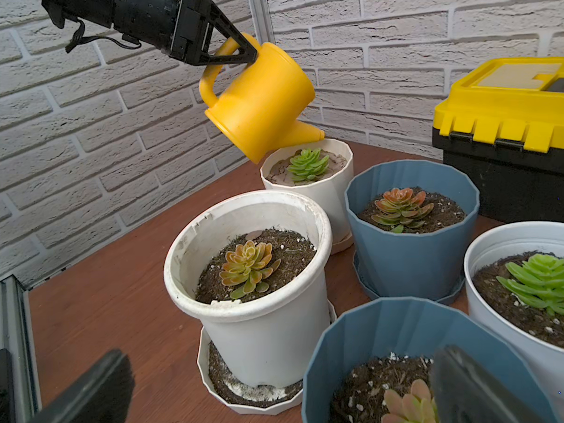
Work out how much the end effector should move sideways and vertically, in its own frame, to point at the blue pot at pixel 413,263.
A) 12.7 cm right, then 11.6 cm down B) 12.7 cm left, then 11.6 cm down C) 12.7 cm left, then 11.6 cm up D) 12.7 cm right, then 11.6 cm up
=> A) 12.7 cm right, then 11.6 cm down
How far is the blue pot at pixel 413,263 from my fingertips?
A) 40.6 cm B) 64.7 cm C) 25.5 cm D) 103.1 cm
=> C) 25.5 cm
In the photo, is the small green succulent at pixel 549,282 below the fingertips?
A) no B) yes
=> A) no
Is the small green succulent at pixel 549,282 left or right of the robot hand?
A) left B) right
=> B) right
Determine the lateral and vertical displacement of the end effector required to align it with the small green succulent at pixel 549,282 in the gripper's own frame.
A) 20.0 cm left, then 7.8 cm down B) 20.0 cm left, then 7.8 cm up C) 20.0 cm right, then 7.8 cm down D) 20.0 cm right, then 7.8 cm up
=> C) 20.0 cm right, then 7.8 cm down
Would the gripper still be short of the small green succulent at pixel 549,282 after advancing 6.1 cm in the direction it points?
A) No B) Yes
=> B) Yes
